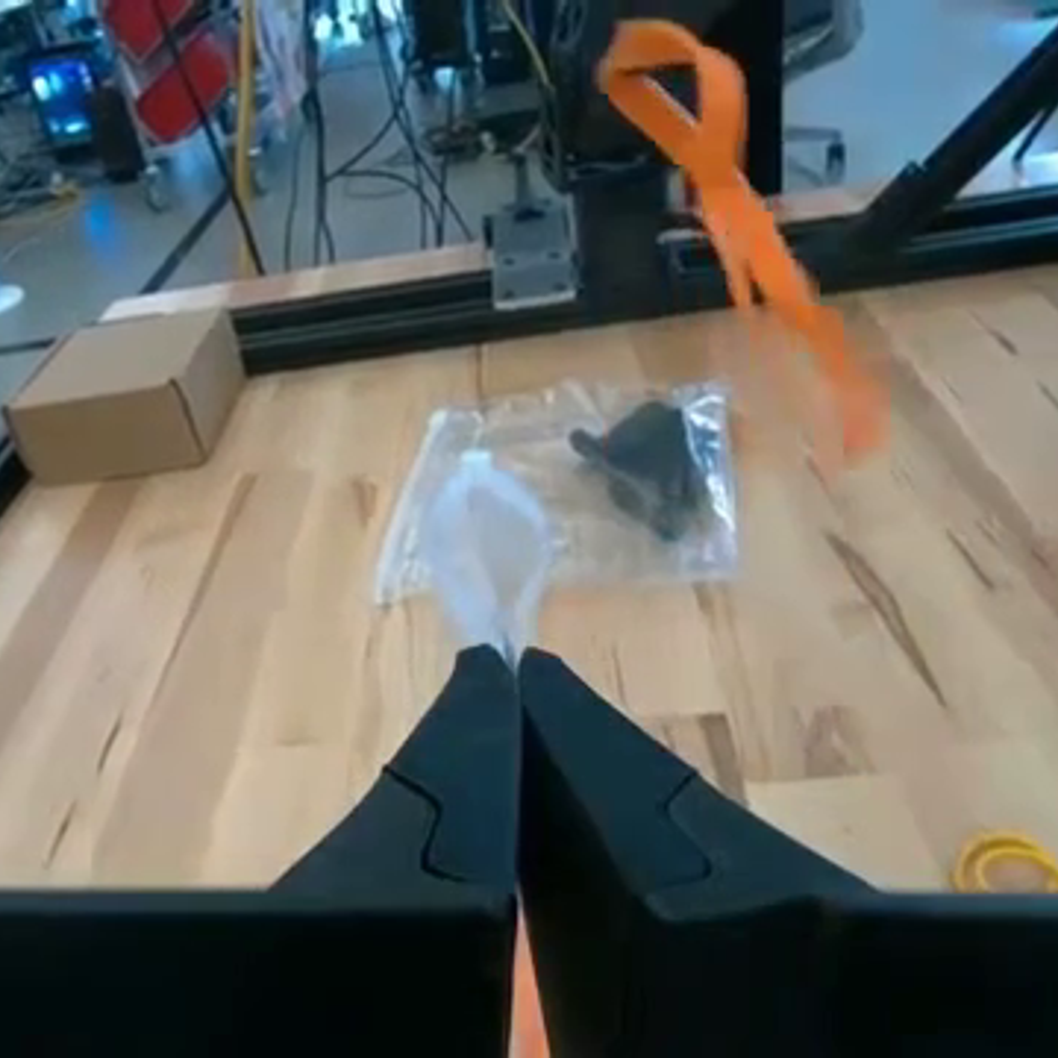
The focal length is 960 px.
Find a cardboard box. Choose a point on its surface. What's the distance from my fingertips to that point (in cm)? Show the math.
Where the fingertips would meet: at (516, 704), depth ≈ 11.0 cm
Cardboard box: at (116, 412), depth ≈ 51.8 cm
Ahead = object depth - fingertip depth = 51.8 - 11.0 = 40.8 cm
Right of the fingertips ≈ -18.0 cm
Down from the fingertips ≈ -8.7 cm
Total distance = √(ahead² + right² + down²) = √(40.8² + (-18.0)² + (-8.7)²) = 45.4 cm
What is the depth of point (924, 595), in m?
0.354
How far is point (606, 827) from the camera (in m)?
0.067
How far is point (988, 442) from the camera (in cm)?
42.2
